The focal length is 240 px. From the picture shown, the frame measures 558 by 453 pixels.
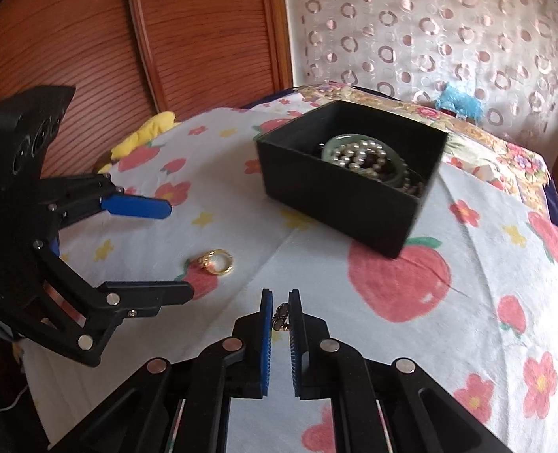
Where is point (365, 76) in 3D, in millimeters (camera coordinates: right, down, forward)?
(716, -1265, 1659)

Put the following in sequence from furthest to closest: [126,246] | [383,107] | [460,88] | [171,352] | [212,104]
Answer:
[460,88] > [383,107] > [212,104] > [126,246] > [171,352]

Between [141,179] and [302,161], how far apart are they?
0.227m

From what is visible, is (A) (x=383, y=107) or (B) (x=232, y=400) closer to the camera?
(B) (x=232, y=400)

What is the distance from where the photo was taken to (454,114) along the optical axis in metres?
1.255

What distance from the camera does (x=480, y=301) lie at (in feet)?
0.401

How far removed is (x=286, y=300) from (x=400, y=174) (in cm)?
13.5

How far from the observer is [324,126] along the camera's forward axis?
9.31 inches

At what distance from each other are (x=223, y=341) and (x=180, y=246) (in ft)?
0.423

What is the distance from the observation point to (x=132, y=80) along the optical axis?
63.0 cm

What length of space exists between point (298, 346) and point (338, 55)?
223.7 cm

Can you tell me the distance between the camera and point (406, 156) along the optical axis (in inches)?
8.35

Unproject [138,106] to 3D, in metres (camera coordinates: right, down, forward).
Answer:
(-0.511, -0.446, 0.701)

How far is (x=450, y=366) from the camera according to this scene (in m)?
0.100

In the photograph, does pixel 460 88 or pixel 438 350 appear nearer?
pixel 438 350

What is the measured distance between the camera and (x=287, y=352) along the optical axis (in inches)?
4.89

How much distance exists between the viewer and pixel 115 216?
23.1cm

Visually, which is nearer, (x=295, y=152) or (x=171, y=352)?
(x=171, y=352)

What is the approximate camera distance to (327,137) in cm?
24.7

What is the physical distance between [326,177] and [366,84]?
2.073 meters

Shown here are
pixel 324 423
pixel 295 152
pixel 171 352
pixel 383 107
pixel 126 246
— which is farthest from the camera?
pixel 383 107

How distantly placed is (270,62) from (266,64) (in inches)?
1.21

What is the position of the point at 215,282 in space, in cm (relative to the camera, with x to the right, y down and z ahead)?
(-4.4, 3.9, 16.1)
